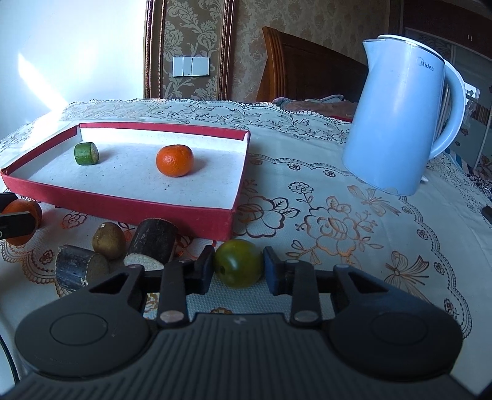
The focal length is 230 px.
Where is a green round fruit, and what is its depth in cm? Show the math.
Pixel: (238, 261)
Edges: (238, 239), (238, 288)
Span in pixels = 288 - 239 = 49 px
Physical span ≈ 3.0 cm
Distance from the camera = focal length · physical span / span in pixels = 230 · 3.0 / 49 = 14.1 cm
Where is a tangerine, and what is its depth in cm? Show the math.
Pixel: (175, 158)
Edges: (174, 144), (174, 177)
Span in pixels = 177 - 144 = 33 px
Physical span ≈ 3.8 cm
Distance from the camera = focal length · physical span / span in pixels = 230 · 3.8 / 33 = 26.5 cm
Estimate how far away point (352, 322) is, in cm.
5.0
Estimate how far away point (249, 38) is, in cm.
103.6
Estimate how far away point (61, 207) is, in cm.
20.4
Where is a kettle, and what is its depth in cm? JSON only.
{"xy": [390, 146], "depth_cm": 27.6}
